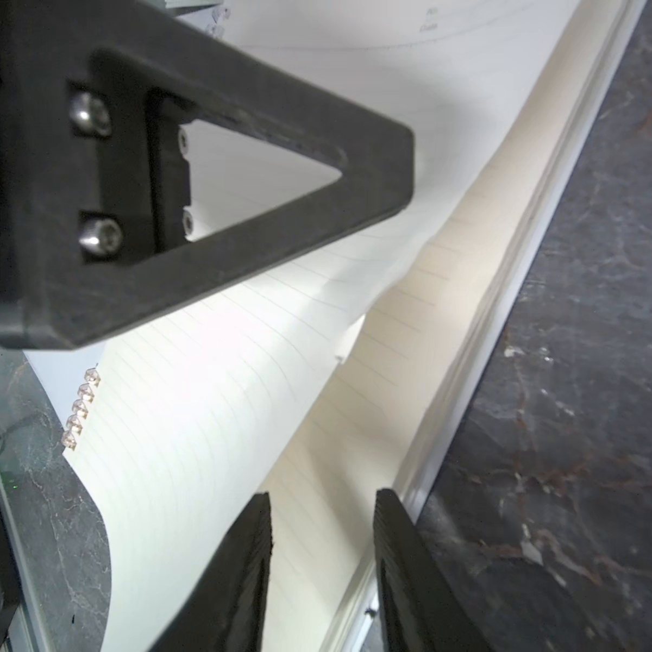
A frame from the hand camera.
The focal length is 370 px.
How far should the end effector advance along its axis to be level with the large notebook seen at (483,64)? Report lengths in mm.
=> 70 millimeters
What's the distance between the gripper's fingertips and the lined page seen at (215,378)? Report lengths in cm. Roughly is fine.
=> 7 centimeters
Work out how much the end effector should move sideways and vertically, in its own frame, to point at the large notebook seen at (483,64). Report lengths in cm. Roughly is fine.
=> right: 5 centimeters, up: 10 centimeters
